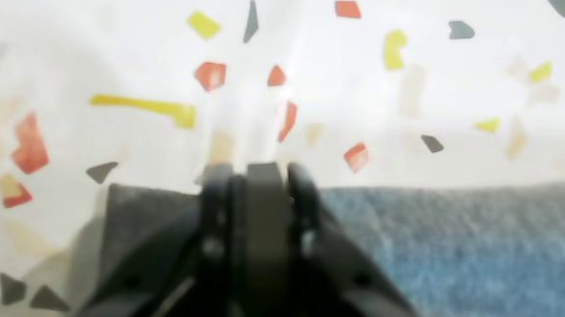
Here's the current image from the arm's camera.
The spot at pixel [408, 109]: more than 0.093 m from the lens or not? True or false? True
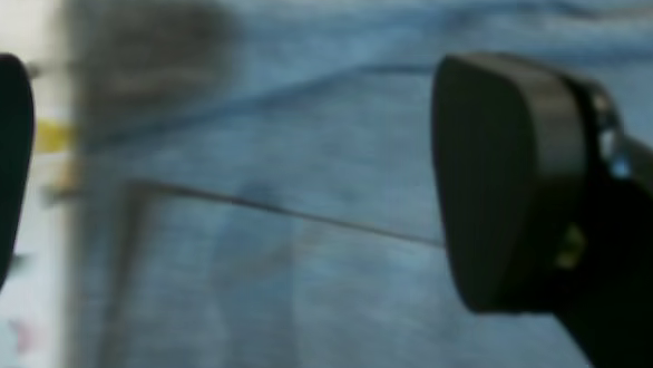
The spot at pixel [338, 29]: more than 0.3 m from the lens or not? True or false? False
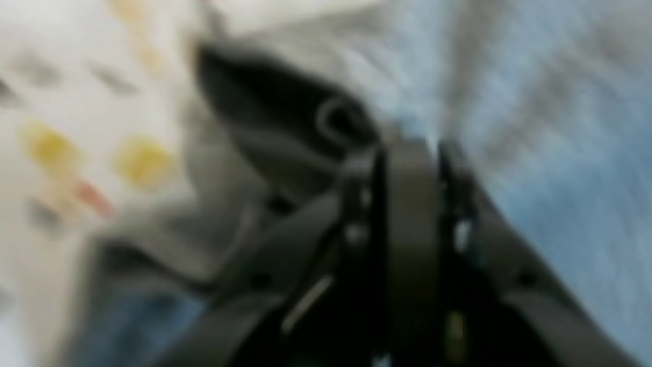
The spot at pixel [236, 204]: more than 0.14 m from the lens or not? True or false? True
